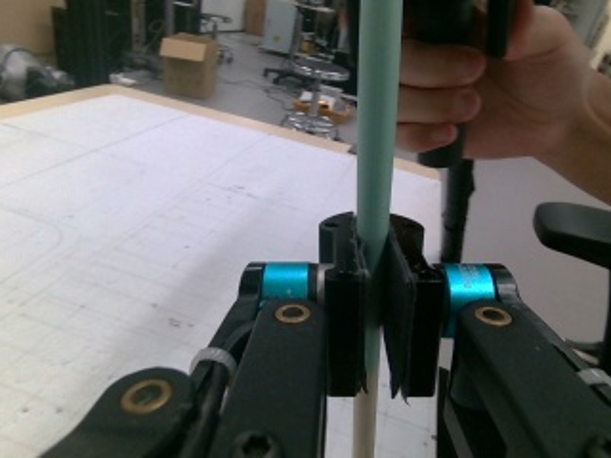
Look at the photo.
[request] How far away does the point at <25, 33> sit from the point where this was shot?
[reply] I'd estimate 8.7 ft.
[request] distance from the point at <146, 77> to the point at <107, 296>?
[reply] 10.8 ft or so.
[request] what is distance of the point at <4, 350> to the camera
[reply] Roughly 0.7 ft from the viewpoint.
[request] Along the viewing direction, how far away is the point at <107, 296>?
[reply] It's 0.9 ft away.
[request] Seen from the camera, which is farther off, the point at <134, 281> or the point at <294, 121>?
[reply] The point at <294, 121> sits farther back.
